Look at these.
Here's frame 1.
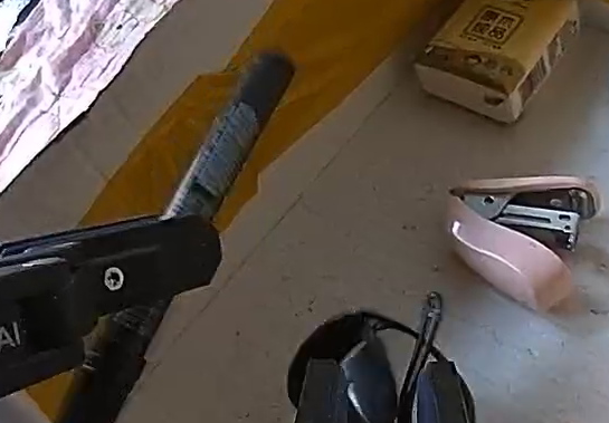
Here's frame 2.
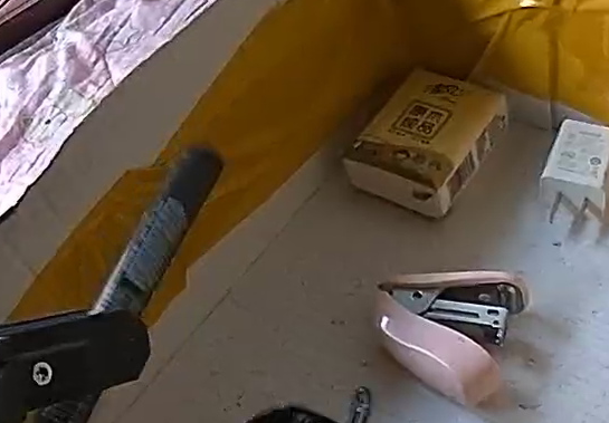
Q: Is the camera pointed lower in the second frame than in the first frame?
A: No
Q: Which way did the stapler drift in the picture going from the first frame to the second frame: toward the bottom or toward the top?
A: Toward the bottom
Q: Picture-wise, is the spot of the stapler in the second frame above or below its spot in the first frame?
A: Below
